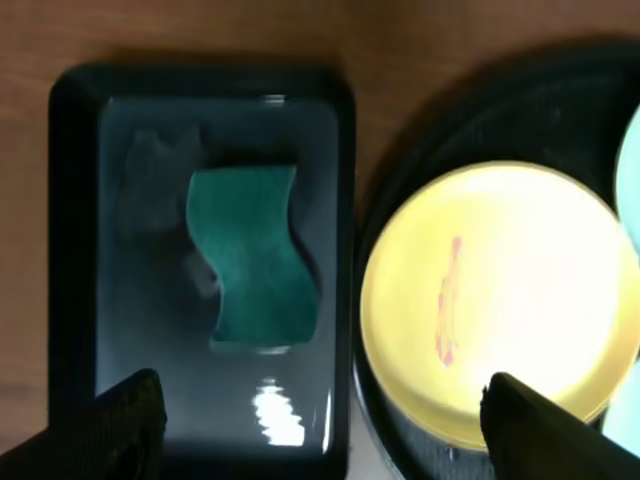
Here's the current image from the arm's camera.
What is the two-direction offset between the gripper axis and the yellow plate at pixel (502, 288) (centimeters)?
right by 12.4 centimeters; down by 8.9 centimeters

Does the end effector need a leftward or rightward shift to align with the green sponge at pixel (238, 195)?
left

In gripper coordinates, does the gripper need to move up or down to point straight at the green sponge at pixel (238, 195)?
down

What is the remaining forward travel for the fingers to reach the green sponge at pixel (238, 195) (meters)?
0.184 meters

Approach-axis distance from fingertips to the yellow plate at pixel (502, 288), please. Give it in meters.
0.183 meters

